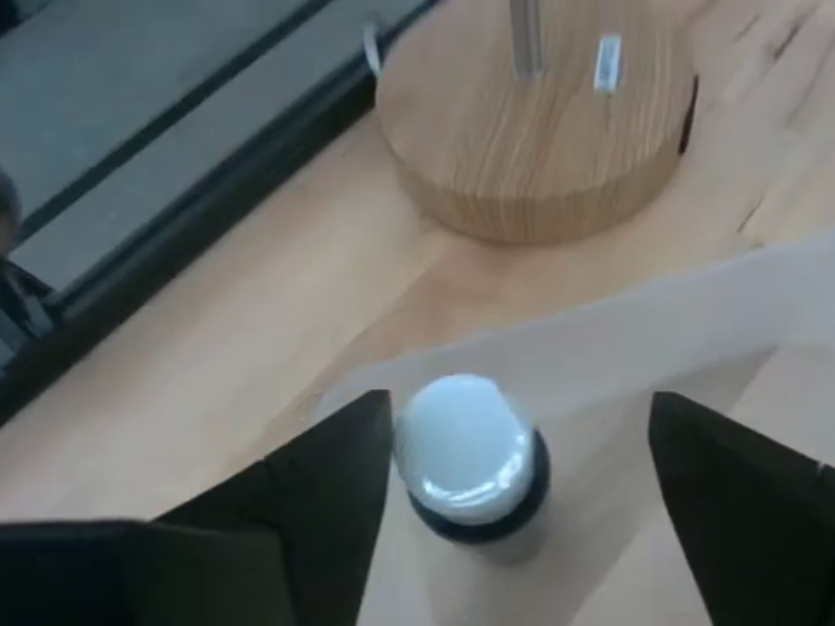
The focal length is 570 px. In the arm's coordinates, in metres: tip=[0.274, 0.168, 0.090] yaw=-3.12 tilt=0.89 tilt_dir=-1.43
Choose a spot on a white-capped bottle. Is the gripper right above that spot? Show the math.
White-capped bottle: at (468, 456)
Going straight down, the gripper lands at: (538, 418)
Offset right in the picture ≈ -0.013 m
Offset up in the picture ≈ -0.007 m
Picture right, in the arm's axes = (cos(yaw), sin(yaw)) = (cos(-3.12), sin(-3.12)) = (-1.000, -0.022)
Picture up, in the arm's axes = (-sin(yaw), cos(yaw)) = (0.022, -1.000)
Move = offset right × picture right + offset up × picture up = -0.013 × (-1.000, -0.022) + (-0.007) × (0.022, -1.000) = (0.013, 0.007) m
Target = tip + move = (0.274, 0.168) + (0.013, 0.007) = (0.287, 0.175) m
Length of the move = √(0.013² + 0.007²) = 0.015 m
Lined up (within 0.02 m)? 0.015 < 0.02, so yes
